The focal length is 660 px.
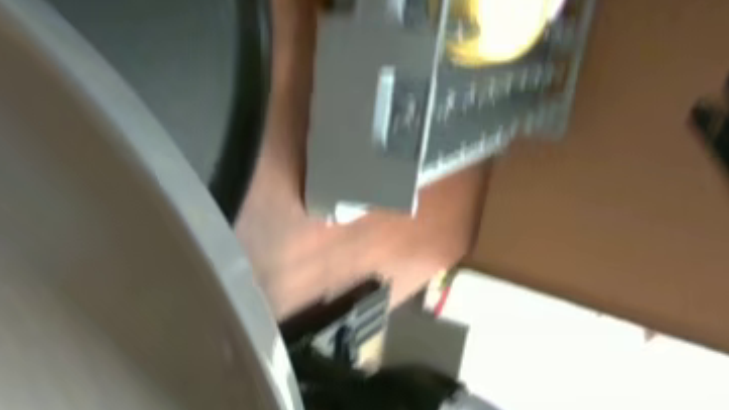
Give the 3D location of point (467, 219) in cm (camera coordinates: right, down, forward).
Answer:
(15.2, 2.3, 99.1)

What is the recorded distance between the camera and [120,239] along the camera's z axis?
91 millimetres

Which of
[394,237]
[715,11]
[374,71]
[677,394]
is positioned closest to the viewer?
[374,71]

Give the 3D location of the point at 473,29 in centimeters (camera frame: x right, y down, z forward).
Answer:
(9.6, -15.5, 60.9)

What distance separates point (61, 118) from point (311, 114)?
47.1 cm

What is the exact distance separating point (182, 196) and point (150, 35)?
0.329 metres

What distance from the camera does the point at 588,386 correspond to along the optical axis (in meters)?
1.197

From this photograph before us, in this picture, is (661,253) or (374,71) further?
(661,253)

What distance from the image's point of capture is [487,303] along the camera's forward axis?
106.7 cm

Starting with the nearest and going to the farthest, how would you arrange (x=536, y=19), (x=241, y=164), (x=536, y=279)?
1. (x=241, y=164)
2. (x=536, y=19)
3. (x=536, y=279)

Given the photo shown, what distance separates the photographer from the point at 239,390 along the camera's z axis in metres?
0.091

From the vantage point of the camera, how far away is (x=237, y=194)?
47.1 cm

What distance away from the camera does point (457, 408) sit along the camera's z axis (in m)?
0.506

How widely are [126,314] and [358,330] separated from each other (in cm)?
60.1

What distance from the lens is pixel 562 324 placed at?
1.188 m

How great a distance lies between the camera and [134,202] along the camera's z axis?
8.6cm

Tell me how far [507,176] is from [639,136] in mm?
186

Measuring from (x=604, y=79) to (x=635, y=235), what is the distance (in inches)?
8.64

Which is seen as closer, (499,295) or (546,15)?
(546,15)

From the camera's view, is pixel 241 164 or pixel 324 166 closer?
pixel 241 164

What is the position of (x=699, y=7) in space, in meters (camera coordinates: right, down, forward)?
(0.411, -0.241, 0.857)

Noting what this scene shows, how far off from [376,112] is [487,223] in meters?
0.554

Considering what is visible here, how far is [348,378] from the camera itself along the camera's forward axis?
21.65 inches
